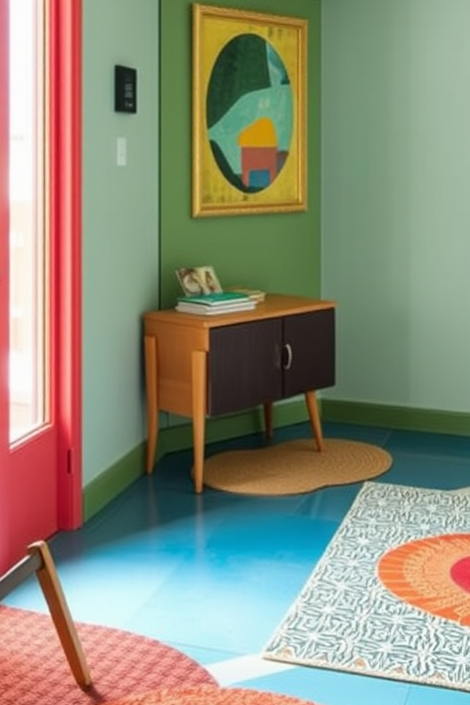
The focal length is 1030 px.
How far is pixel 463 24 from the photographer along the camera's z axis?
457cm

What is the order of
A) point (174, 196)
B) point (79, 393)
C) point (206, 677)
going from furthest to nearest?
1. point (174, 196)
2. point (79, 393)
3. point (206, 677)

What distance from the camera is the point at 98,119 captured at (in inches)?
141

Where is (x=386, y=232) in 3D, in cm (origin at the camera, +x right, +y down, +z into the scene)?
(72, -57, 485)

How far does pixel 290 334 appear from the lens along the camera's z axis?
422 centimetres

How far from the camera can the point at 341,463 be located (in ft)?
14.2

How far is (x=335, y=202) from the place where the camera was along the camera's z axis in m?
4.92

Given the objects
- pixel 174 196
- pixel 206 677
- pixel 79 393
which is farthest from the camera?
pixel 174 196

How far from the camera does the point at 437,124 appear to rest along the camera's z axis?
468 centimetres

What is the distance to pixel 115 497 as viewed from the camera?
389 cm

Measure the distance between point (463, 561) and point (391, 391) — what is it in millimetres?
1784

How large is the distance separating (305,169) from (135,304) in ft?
4.06

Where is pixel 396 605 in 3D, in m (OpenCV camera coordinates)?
(0.45, 0.70, 2.91)

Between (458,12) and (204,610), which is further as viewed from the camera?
(458,12)

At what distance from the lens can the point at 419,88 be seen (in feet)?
15.4

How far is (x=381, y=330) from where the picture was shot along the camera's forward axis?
4932 mm

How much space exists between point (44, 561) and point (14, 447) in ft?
2.88

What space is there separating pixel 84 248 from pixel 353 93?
1896 mm

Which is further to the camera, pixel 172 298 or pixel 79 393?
pixel 172 298

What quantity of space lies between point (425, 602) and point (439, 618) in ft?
0.34

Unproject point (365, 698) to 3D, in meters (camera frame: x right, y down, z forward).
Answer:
(0.30, 0.79, 2.42)

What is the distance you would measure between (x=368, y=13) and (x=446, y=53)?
1.38 feet

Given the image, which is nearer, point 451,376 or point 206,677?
point 206,677
